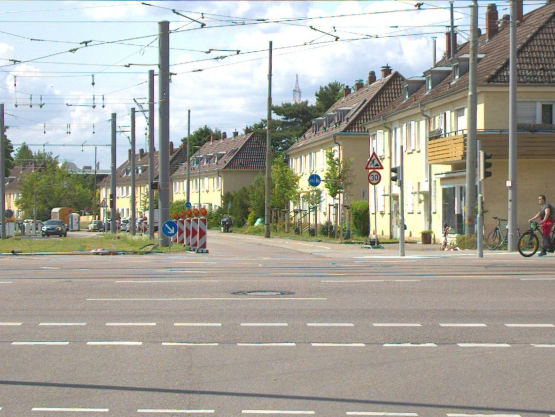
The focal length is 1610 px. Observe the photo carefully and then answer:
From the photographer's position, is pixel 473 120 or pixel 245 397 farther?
pixel 473 120

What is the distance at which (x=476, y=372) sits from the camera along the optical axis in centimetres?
1341

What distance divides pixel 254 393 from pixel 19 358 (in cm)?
289

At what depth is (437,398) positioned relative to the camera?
11772 millimetres

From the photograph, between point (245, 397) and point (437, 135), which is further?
point (437, 135)

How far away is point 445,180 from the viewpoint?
239 feet

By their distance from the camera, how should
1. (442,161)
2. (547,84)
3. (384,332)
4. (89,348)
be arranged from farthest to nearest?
1. (442,161)
2. (547,84)
3. (384,332)
4. (89,348)

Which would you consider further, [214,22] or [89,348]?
[214,22]

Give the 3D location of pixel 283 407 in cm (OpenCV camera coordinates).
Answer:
(4, 138, 1127)

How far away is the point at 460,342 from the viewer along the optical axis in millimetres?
15646

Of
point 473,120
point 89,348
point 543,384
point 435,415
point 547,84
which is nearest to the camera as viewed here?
point 435,415

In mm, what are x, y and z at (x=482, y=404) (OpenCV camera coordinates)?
(1491, 1412, 11669)

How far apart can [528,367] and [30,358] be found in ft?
14.1

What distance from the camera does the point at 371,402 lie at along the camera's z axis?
11.7 metres

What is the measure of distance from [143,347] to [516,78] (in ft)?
163

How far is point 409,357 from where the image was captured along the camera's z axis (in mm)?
14432

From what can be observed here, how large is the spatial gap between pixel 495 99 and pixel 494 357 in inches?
1949

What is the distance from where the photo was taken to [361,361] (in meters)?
14.2

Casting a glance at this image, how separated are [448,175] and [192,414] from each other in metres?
62.4

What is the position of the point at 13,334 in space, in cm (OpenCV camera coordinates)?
(-263, 124, 1606)

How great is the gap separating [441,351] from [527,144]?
3881cm

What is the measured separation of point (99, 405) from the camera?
444 inches

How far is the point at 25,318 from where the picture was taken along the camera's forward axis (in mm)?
17714
